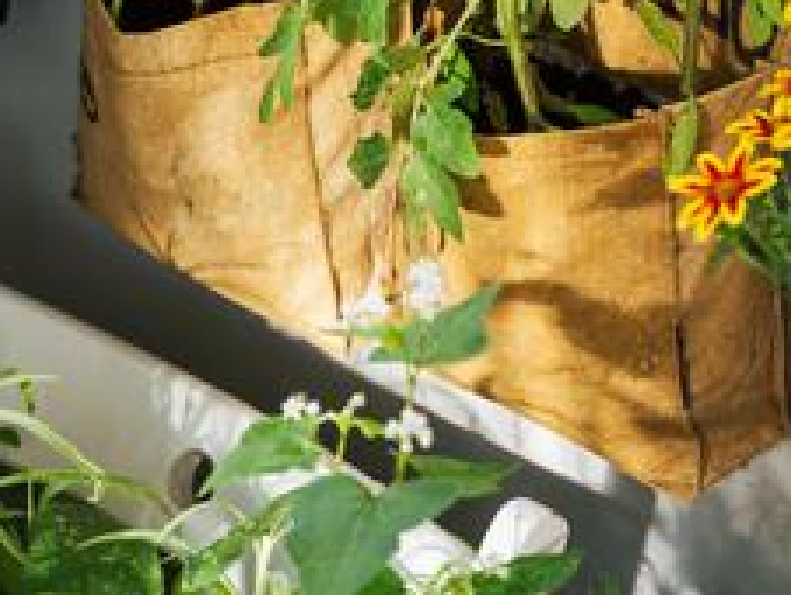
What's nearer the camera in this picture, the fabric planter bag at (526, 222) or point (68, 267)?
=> The fabric planter bag at (526, 222) is in front.
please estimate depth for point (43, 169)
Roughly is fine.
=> 2.2 m or so.
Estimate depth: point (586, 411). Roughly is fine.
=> About 1.8 m from the camera.
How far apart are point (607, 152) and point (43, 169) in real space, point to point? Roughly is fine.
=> 0.6 m or so.
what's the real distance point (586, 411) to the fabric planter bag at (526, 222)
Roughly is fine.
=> ~0.1 m
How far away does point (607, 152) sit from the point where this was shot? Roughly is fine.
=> Close to 1.7 m.
